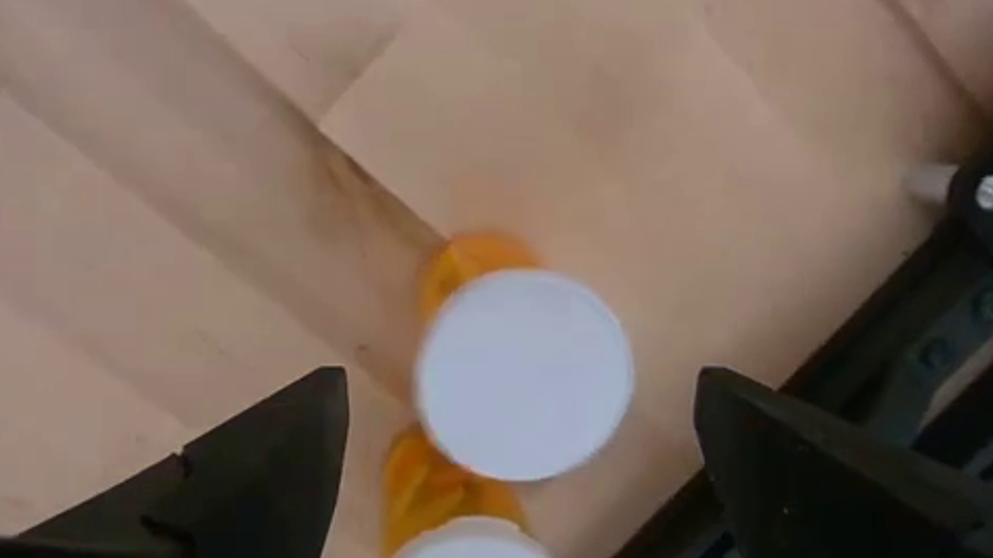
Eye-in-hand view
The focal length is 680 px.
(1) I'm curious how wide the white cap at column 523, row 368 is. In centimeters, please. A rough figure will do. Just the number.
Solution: 4
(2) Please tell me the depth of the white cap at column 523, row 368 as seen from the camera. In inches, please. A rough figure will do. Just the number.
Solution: 5
